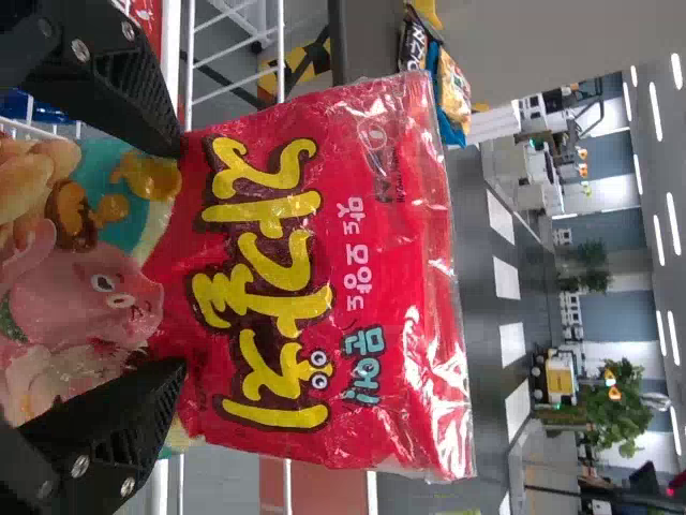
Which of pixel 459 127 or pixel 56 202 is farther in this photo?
pixel 459 127

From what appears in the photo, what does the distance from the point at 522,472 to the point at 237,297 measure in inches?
239.18

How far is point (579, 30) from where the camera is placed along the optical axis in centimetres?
152.2

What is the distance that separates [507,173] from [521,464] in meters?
3.782

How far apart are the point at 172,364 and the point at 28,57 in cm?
9.8

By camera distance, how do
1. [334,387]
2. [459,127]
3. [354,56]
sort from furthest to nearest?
[459,127]
[354,56]
[334,387]

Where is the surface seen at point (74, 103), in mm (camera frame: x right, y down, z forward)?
(-81, -45, 125)

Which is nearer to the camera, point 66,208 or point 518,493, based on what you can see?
point 66,208

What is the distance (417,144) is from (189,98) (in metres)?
0.194

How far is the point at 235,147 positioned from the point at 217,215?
0.030 m

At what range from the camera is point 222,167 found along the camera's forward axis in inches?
6.04

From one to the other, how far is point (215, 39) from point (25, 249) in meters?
1.769

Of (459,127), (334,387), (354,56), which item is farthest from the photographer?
(459,127)

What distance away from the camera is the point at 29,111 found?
24.4 centimetres

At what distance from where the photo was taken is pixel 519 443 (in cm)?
535.0

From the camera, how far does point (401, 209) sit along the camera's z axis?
15.1cm

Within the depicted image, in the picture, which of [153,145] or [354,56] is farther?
[354,56]

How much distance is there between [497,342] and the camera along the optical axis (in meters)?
5.277

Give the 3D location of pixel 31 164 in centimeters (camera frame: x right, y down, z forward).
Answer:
(-12.6, -3.6, 16.7)

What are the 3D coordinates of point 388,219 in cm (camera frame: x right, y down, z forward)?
(1.4, -1.3, 14.9)

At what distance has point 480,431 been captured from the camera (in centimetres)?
430.7

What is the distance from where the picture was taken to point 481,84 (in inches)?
72.01

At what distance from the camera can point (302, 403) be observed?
14.3 cm
